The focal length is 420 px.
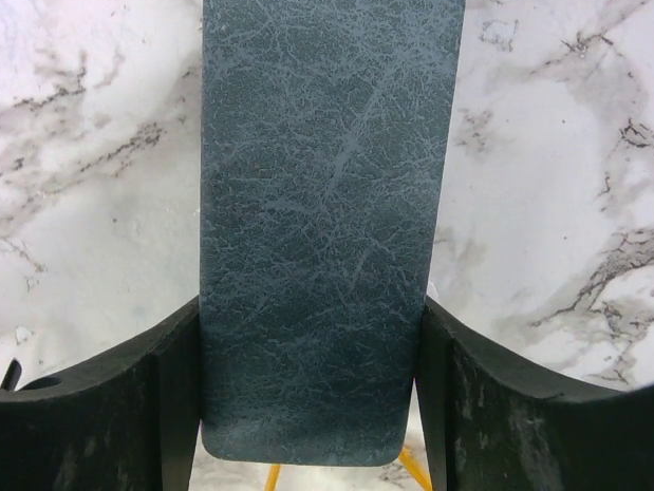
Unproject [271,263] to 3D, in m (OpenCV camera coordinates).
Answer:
(-0.015, 0.005, 0.109)

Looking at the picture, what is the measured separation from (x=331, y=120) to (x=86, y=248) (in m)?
0.103

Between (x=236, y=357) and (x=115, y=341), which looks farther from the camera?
(x=115, y=341)

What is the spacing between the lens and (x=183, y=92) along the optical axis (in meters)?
0.137

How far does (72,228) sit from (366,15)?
0.120 m

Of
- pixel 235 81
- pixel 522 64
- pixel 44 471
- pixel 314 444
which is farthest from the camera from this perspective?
pixel 522 64

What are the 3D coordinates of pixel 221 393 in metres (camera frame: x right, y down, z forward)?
(-0.030, 0.041, 0.116)

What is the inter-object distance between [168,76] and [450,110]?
9.1 centimetres

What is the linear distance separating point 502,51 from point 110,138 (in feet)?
0.446

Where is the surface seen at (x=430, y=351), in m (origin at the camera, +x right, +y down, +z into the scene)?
(0.027, 0.028, 0.108)

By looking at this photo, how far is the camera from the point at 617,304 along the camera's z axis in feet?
0.544

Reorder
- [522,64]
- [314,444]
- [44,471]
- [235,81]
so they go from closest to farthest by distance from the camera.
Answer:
1. [44,471]
2. [235,81]
3. [314,444]
4. [522,64]

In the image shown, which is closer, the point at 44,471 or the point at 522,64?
the point at 44,471

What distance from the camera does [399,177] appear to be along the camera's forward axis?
0.346ft

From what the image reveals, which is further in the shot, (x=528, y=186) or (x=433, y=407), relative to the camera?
(x=528, y=186)

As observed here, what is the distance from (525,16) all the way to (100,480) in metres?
0.171

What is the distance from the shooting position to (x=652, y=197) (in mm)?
156

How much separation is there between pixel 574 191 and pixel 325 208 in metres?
0.105

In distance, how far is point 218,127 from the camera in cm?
10.1

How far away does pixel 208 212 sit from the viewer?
105mm

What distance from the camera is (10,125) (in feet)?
0.446

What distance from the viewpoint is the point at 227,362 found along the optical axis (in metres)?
0.114

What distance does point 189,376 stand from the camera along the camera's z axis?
0.348ft
